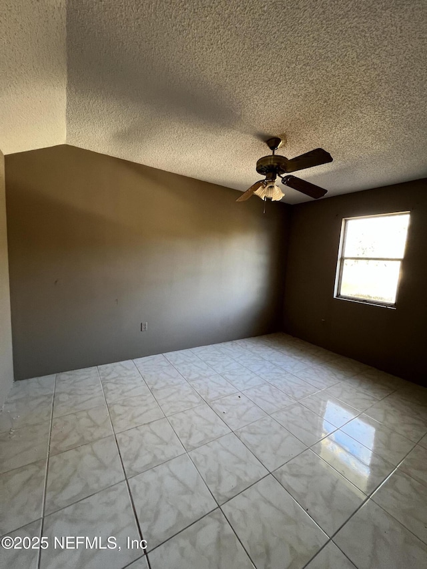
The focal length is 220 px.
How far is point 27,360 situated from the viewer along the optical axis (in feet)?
7.32

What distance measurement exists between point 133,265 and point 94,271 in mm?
442

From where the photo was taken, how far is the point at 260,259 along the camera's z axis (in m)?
3.82

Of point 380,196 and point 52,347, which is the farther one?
point 380,196

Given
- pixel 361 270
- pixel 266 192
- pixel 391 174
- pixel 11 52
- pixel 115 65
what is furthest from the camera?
pixel 361 270

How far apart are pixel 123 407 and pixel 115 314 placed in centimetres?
109

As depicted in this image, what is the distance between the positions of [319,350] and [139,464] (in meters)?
2.99

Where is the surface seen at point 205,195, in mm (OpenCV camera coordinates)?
(-111, -1293, 3117)

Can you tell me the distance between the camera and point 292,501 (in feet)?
4.07

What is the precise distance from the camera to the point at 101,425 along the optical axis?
1729mm

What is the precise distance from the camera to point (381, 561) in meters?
1.01

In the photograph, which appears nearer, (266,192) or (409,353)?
(266,192)

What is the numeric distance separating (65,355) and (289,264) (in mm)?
3728

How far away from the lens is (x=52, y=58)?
114cm

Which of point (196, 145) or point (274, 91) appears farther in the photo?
point (196, 145)

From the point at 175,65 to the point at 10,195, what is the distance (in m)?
1.90

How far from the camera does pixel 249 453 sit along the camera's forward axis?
5.04 ft

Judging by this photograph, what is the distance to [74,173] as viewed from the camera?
7.41 feet

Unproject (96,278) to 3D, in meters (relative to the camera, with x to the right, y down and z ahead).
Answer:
(-1.35, -0.07, 2.49)

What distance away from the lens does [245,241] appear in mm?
3586

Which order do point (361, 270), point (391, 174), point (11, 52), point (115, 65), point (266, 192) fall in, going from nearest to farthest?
point (11, 52) < point (115, 65) < point (266, 192) < point (391, 174) < point (361, 270)

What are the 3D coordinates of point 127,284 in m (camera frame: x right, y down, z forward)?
(-1.07, 0.00, 2.68)

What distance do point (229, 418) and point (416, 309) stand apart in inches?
101
